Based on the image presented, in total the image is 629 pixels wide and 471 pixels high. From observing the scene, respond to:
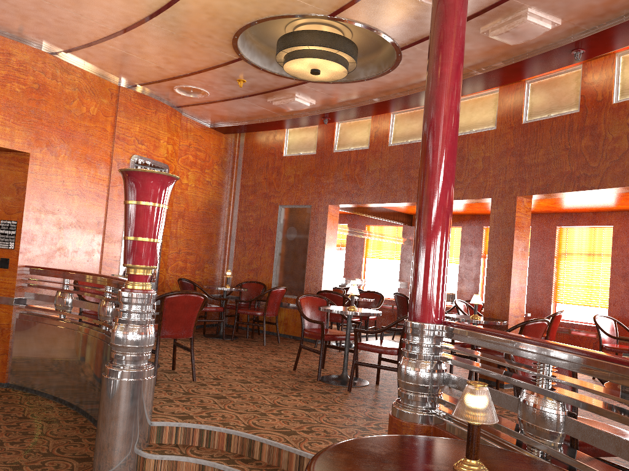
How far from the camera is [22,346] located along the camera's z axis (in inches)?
220

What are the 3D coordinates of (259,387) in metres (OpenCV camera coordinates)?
(-0.49, 1.29, 4.83)

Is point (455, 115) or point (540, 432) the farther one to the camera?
point (455, 115)

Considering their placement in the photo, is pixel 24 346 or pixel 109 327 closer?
pixel 109 327

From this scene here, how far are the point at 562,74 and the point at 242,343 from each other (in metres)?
5.03

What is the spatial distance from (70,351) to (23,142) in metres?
2.25

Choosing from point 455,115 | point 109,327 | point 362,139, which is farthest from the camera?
point 362,139

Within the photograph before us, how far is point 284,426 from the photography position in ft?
12.2

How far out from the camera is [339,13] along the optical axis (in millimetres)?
4461

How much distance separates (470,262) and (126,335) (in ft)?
23.4

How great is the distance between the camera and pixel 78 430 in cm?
450

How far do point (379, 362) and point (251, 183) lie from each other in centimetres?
457

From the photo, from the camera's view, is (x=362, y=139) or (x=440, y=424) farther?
(x=362, y=139)

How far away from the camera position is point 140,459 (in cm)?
338

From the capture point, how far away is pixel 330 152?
26.7 feet

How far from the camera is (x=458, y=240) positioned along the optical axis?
964cm

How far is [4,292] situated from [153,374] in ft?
10.1

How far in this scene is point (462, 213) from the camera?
929cm

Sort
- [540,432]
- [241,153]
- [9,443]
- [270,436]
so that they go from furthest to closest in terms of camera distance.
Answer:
1. [241,153]
2. [9,443]
3. [270,436]
4. [540,432]

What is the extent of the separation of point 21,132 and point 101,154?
3.45 feet

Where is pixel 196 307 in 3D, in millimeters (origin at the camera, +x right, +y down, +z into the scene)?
(-1047, 572, 4824)

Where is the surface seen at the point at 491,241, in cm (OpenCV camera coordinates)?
(196, -1, 606)

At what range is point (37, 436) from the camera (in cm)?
427
